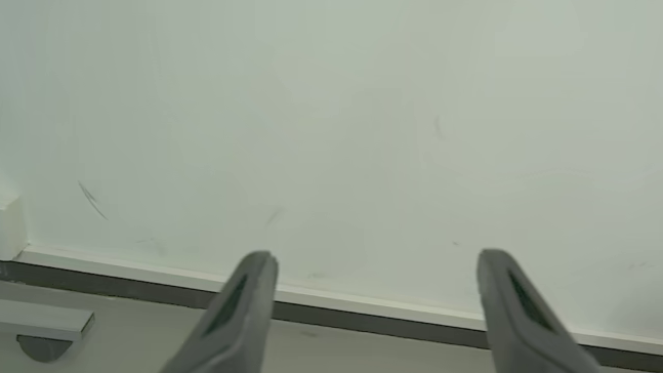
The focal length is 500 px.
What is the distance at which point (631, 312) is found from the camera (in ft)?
2.56

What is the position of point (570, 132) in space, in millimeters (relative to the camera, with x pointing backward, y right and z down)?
(-658, 320, -72)

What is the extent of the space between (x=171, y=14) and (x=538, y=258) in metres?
0.61

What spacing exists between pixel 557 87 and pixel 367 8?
0.26 m

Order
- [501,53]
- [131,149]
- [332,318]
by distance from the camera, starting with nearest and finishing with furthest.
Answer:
[501,53]
[131,149]
[332,318]

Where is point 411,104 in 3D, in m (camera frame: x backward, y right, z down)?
(-0.656, 0.104, -0.106)

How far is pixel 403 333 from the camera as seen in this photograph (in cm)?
81.5

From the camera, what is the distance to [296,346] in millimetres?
772

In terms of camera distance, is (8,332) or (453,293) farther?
(453,293)

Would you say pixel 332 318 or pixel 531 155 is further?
pixel 332 318

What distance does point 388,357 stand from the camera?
2.556ft

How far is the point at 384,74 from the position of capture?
0.64 m

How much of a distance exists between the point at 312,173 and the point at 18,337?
1.468ft

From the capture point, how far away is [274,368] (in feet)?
2.39

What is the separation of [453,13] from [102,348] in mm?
657

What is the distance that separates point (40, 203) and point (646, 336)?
39.18 inches

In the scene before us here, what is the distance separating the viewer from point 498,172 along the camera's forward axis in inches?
27.12

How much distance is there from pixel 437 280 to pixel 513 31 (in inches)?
14.97

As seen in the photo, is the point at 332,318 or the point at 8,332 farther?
the point at 332,318

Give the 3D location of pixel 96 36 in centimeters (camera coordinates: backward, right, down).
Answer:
(-64.3, -28.7, -18.3)

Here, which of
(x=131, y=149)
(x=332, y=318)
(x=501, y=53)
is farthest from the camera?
(x=332, y=318)

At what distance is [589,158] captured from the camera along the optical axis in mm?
671

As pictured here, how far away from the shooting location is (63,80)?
2.195 ft
